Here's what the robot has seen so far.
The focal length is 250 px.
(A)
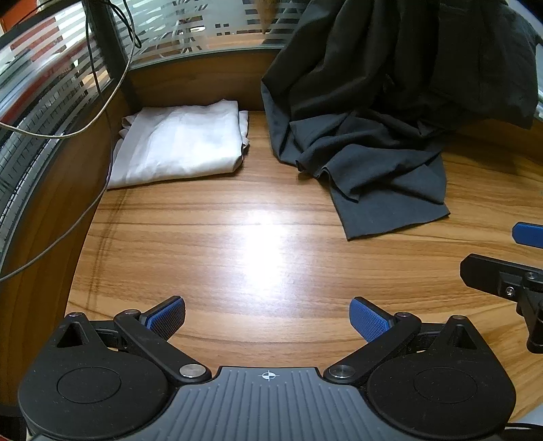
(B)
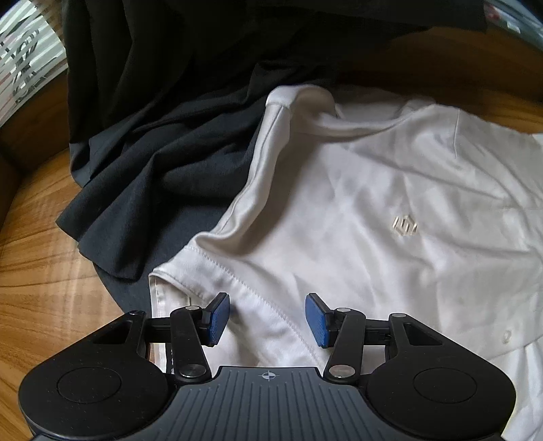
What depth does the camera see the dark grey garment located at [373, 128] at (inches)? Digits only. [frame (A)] 13.6
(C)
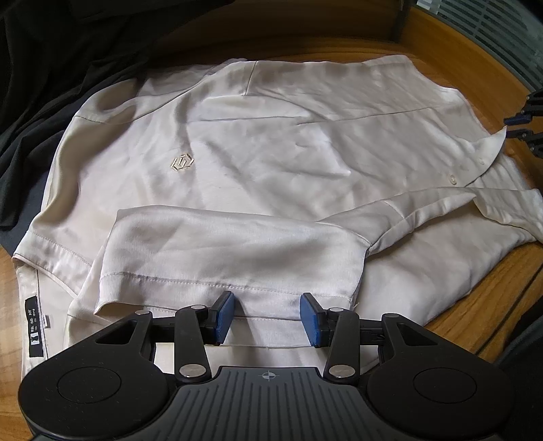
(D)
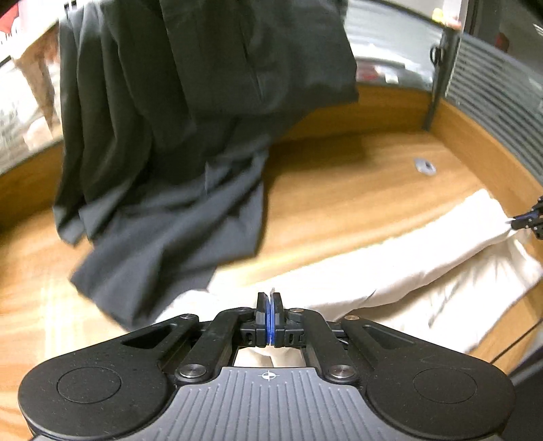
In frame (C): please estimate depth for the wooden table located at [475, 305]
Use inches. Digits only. 6.7
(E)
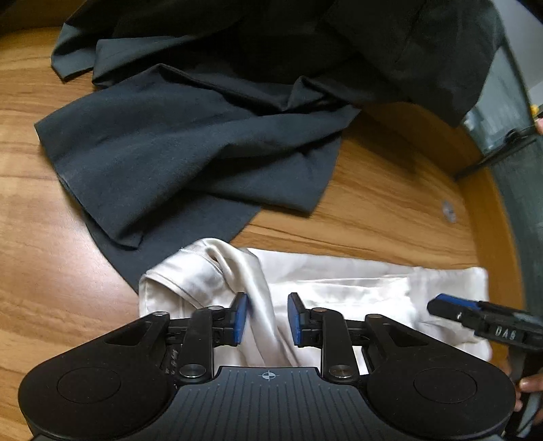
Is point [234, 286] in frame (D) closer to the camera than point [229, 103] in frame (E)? no
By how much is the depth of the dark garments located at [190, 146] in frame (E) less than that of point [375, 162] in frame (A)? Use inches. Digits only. 6.2
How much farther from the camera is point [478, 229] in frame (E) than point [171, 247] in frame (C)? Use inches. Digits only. 14.7
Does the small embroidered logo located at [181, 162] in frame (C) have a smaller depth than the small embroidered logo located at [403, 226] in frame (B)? no
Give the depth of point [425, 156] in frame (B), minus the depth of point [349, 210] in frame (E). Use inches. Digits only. -3.7
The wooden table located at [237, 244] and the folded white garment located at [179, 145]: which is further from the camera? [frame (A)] folded white garment
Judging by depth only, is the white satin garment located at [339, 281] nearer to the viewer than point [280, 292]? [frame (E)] no
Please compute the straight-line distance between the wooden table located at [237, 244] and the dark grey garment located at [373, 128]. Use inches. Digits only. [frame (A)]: 10.5
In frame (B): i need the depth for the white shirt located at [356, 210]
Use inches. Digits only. 7.5
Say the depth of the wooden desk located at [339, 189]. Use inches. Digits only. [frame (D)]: 16.8
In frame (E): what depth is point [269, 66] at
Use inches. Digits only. 10.0
